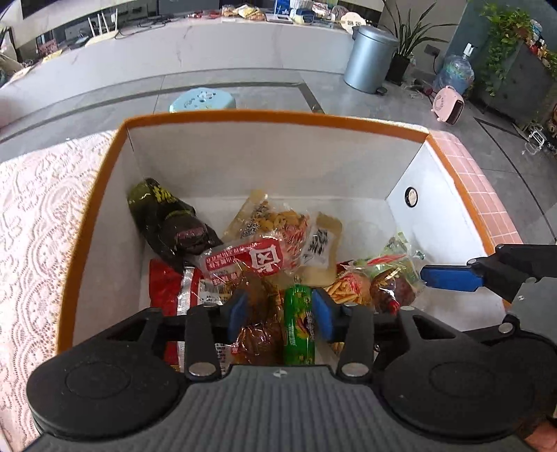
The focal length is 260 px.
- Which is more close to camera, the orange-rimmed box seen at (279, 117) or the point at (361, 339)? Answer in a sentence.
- The nearer one is the point at (361, 339).
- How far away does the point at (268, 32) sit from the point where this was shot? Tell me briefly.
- Approximately 112.1 cm.
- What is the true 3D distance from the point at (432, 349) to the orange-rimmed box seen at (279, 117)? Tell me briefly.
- Approximately 19.9 cm.
